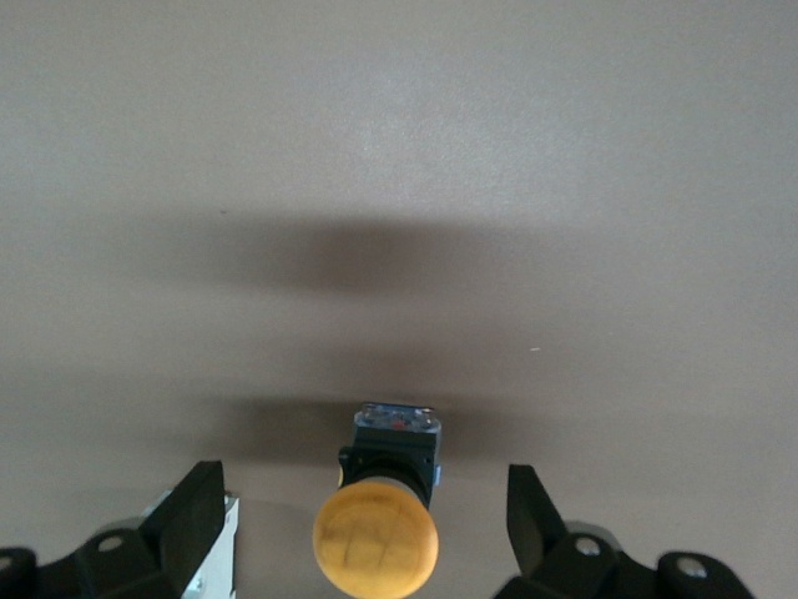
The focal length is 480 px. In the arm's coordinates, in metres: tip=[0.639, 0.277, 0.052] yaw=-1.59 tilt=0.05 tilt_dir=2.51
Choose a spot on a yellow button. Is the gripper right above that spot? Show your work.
Yellow button: pixel (375, 538)
Where the gripper would land: (370, 477)
Gap right in the picture ≈ 0.003 m
Gap up in the picture ≈ -0.008 m
Picture right, in the arm's axes = (cos(yaw), sin(yaw)) = (cos(-1.59), sin(-1.59)) = (-0.019, -1.000)
Picture up, in the arm's axes = (-sin(yaw), cos(yaw)) = (1.000, -0.019)
Move = gap right × picture right + gap up × picture up = 0.003 × (-0.019, -1.000) + (-0.008) × (1.000, -0.019) = (-0.008, -0.003) m
Target = tip + move = (0.639, 0.277) + (-0.008, -0.003) = (0.631, 0.274) m
Length of the move = √((-0.008)² + (-0.003)²) = 0.009 m
Lined up (within 0.02 m)? 0.009 < 0.02, so yes
